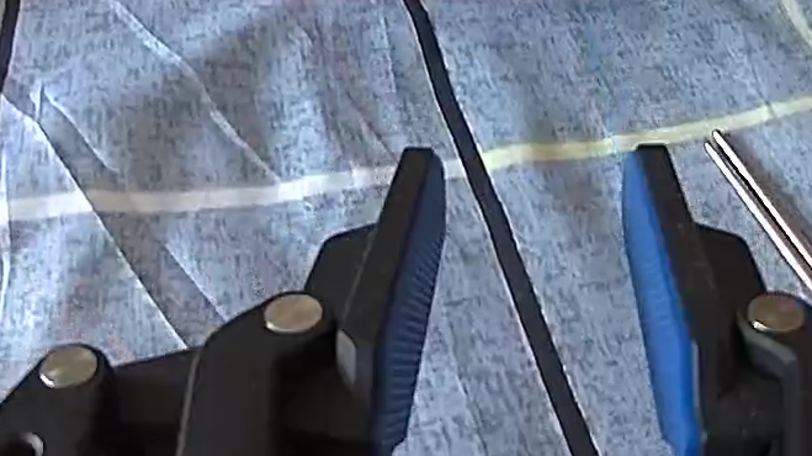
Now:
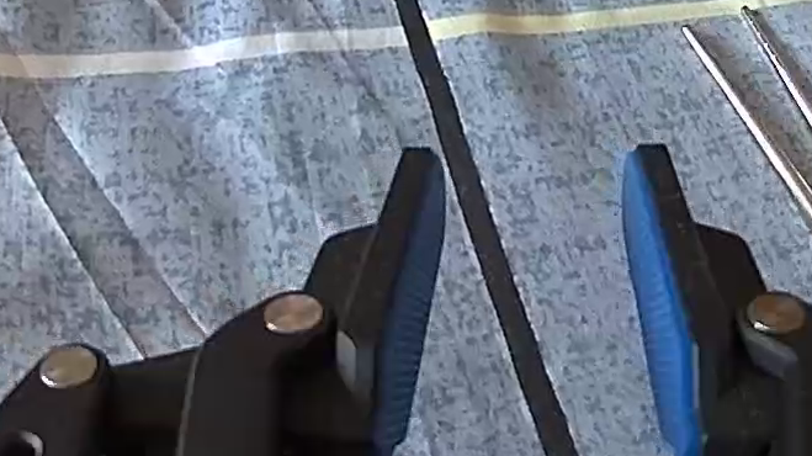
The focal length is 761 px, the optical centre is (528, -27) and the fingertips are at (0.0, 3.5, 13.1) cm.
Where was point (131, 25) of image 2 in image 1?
[225, 164]
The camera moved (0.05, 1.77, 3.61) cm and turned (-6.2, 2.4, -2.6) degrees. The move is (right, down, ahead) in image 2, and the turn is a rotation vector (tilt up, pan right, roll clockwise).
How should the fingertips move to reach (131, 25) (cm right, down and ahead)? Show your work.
Match in image 1: (225, 164)
Lens distortion: too large to triangulate
Estimated depth ≈ 18.3 cm
Right of the camera ≈ -10.6 cm
Down from the camera ≈ 1.4 cm
Offset = (right, down, depth) − fingertips = (-10.6, 1.4, 18.3) − (0.0, 3.5, 13.1) = (-10.6, -2.1, 5.2) cm
Between the fingers? no
